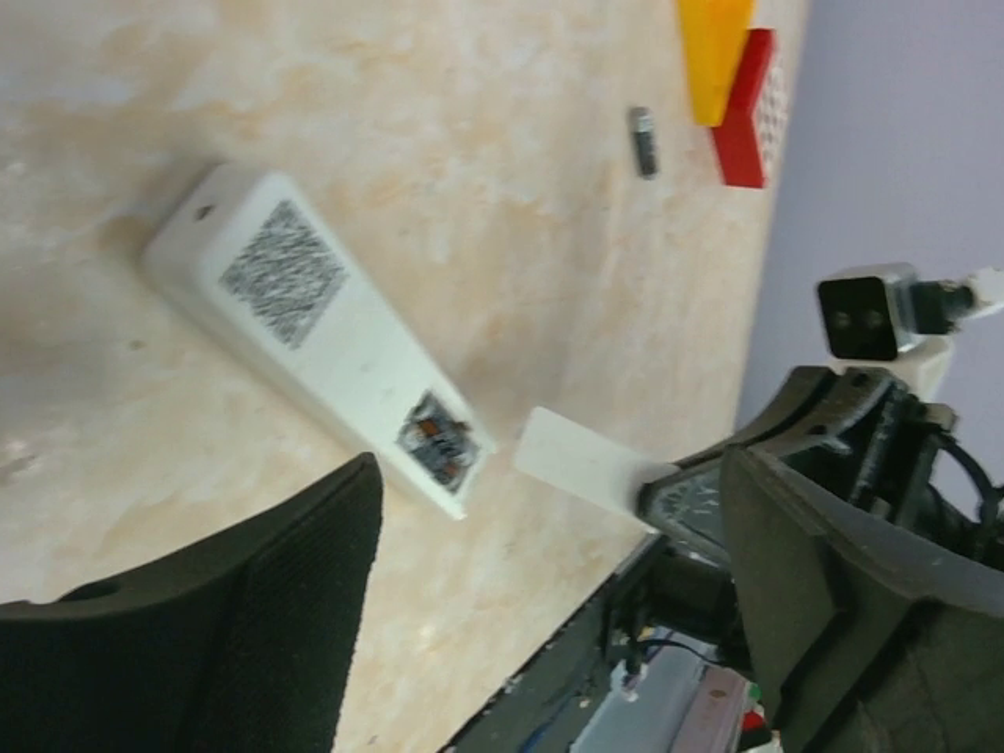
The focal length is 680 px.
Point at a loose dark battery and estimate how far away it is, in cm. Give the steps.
Pixel: (643, 141)
Edges: (639, 107), (647, 179)
Apparent span = sqrt((647 - 639)^2 + (179 - 107)^2) = 72 px
Physical span: about 4.2 cm
Depth = focal length * physical span / apparent span = 680 * 4.2 / 72 = 39.7 cm
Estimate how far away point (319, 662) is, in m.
0.106
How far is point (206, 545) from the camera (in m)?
0.093
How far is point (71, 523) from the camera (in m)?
0.152
